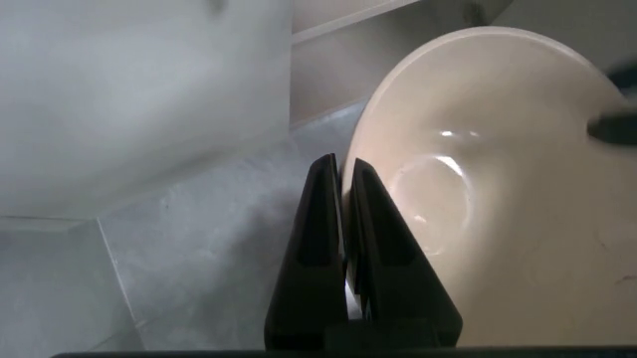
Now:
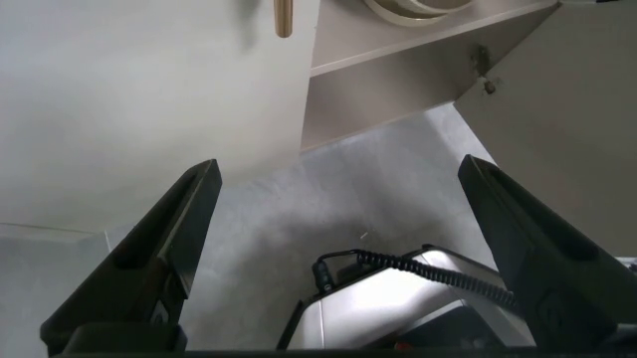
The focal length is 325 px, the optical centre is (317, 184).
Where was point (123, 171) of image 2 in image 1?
[104, 156]
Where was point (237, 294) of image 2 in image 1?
[236, 273]
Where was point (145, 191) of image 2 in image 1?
[132, 175]
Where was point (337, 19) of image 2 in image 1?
out of view
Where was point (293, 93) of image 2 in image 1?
[274, 64]
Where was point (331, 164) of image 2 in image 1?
[324, 138]
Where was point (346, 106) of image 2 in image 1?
[335, 77]
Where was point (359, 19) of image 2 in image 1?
out of view
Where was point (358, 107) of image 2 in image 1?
[348, 77]
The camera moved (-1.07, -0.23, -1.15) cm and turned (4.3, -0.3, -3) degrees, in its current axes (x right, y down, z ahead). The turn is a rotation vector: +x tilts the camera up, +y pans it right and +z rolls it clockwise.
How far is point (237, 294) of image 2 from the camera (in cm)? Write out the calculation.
Same point in image 1: (236, 273)
Lens distortion: small
With the camera's turn undone = (236, 273) rotated by (-4.3, 0.3, 3) degrees = (231, 295)
Disparity in x = 231 - 237 = -6 px, too small to triangulate
Depth by eye ≈ 70.4 cm
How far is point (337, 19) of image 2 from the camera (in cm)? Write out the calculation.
Same point in image 1: out of view, so can't triangulate
Depth by eye ≈ 38.6 cm
